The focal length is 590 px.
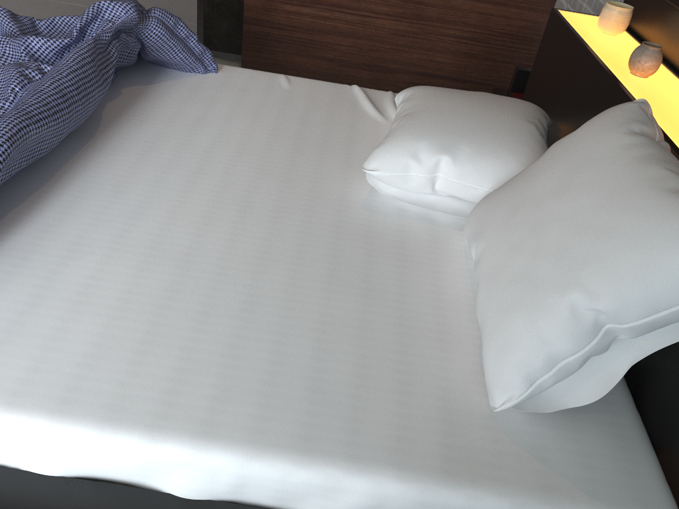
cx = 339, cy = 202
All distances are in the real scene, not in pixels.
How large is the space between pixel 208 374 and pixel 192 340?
0.25 feet

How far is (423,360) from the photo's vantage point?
1.02 metres

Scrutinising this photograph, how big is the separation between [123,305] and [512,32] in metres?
2.49

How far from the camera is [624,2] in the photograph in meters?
1.92

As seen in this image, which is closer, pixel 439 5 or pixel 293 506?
pixel 293 506

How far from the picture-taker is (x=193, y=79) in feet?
6.16

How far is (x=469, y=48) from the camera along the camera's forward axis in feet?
9.78

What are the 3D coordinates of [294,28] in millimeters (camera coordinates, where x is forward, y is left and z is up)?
(3001, 229, 892)

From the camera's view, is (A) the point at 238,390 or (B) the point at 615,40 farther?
(B) the point at 615,40

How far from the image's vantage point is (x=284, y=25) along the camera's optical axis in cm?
300

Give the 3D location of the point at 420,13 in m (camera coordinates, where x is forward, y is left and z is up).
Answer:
(2.91, -0.40, 0.94)

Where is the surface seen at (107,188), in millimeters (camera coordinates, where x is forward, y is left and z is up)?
(1310, 518, 31)

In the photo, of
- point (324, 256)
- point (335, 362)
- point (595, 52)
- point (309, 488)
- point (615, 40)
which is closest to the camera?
point (309, 488)

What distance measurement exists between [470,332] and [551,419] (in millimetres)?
204

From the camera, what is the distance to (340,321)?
1066 mm

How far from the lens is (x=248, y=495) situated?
2.82 ft

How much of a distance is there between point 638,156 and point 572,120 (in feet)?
2.23

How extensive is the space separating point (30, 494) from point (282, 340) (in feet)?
1.39

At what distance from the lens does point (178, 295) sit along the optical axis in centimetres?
106

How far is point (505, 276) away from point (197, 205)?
2.25ft

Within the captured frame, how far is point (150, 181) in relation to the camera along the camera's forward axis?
136 centimetres

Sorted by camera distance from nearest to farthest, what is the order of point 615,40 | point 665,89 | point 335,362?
point 335,362, point 665,89, point 615,40

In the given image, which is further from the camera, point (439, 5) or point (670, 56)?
point (439, 5)
